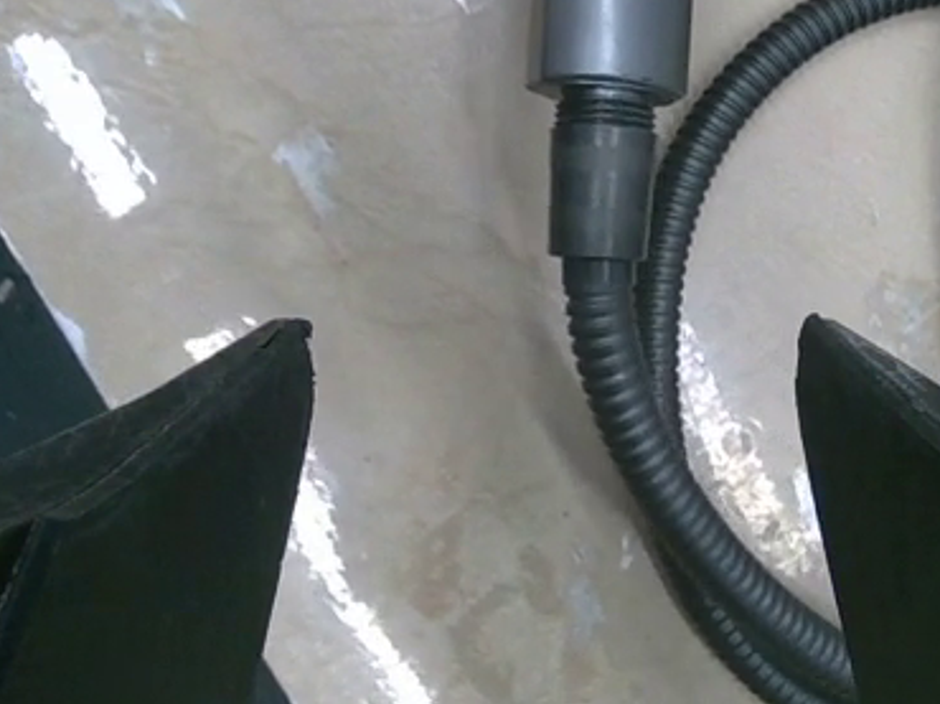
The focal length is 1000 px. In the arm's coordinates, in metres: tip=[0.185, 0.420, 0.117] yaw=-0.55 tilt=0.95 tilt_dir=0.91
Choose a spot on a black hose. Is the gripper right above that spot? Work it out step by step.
Black hose: at (781, 649)
Where the gripper would land: (493, 319)
Error right in the image ≈ 0.070 m
Error up in the image ≈ -0.079 m
Image right, in the arm's axes = (cos(yaw), sin(yaw)) = (cos(-0.55), sin(-0.55)) = (0.853, -0.523)
Image up, in the arm's axes = (-sin(yaw), cos(yaw)) = (0.523, 0.853)
Move = error right × image right + error up × image up = 0.070 × (0.853, -0.523) + (-0.079) × (0.523, 0.853) = (0.018, -0.104) m
Goal = tip + move = (0.185, 0.420) + (0.018, -0.104) = (0.203, 0.316) m
Length of the move = √(0.018² + (-0.104)²) = 0.106 m
Lined up (within 0.02 m)? 0.106 ≥ 0.02, so no
